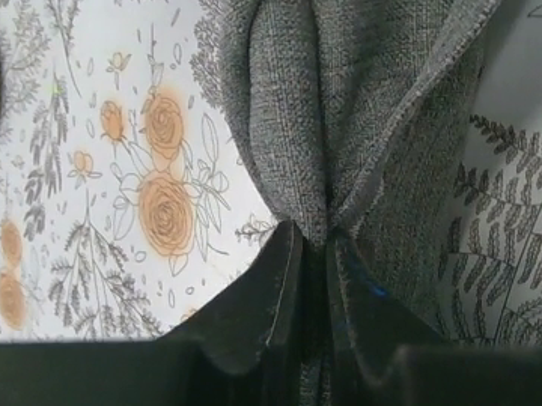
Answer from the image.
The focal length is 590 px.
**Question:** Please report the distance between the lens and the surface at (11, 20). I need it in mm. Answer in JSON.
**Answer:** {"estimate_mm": 345}

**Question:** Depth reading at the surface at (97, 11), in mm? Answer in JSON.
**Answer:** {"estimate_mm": 288}

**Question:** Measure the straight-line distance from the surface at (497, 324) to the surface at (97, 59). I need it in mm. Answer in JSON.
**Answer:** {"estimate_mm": 221}

